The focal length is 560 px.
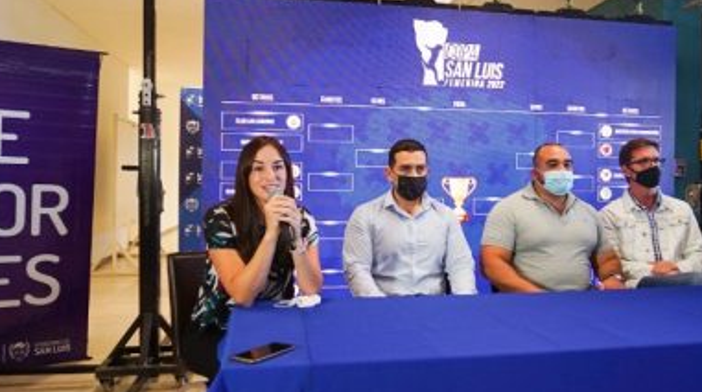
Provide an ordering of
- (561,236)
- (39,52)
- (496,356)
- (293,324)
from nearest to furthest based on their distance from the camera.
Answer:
1. (496,356)
2. (293,324)
3. (561,236)
4. (39,52)

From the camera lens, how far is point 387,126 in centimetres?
382

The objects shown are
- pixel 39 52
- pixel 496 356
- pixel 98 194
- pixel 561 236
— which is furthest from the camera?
pixel 98 194

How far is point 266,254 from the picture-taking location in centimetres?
185

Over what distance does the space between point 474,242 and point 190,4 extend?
163 inches

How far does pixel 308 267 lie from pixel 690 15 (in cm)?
449

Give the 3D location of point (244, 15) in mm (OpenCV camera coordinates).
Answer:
(-684, -1187, 3643)

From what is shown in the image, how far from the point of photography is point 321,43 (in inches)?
146

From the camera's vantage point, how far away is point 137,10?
251 inches

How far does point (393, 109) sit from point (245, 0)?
1.20 meters

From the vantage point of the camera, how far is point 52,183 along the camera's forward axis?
3489 millimetres

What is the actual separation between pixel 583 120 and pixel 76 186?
134 inches

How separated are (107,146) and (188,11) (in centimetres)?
281

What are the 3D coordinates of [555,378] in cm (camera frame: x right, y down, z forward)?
(48, 42, 134)

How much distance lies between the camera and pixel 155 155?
330 cm

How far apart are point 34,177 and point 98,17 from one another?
407cm

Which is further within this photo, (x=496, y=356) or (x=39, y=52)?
(x=39, y=52)

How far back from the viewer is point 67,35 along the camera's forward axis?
6966mm

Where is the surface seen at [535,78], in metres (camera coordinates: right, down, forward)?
(1.34, -0.86, 3.91)

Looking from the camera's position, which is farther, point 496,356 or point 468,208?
point 468,208

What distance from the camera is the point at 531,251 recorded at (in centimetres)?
267

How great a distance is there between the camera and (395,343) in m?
1.42
